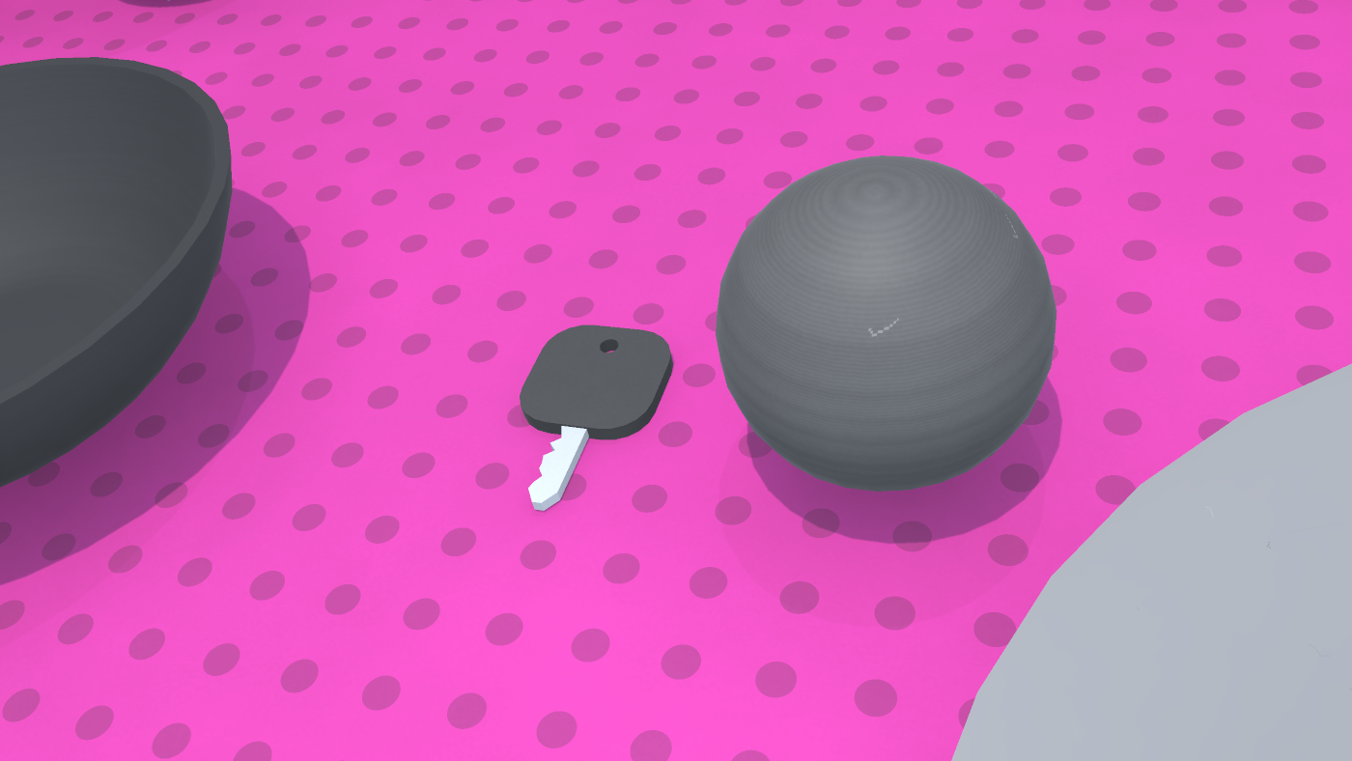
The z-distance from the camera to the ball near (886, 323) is 19 cm.
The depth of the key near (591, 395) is 25 cm.
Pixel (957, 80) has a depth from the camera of 32 cm.
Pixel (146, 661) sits 23 cm from the camera.
